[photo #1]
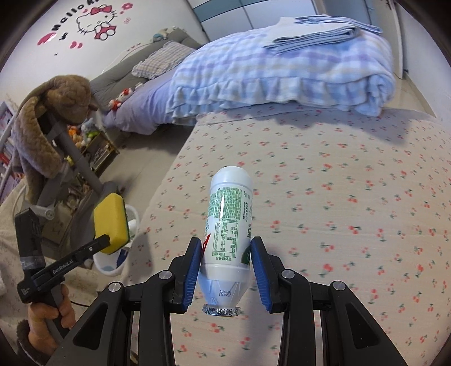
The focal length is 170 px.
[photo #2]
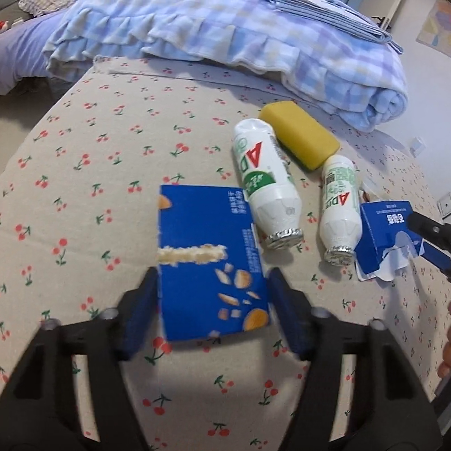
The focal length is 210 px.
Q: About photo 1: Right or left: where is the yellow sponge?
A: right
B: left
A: B: left
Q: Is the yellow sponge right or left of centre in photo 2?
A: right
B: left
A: A: right
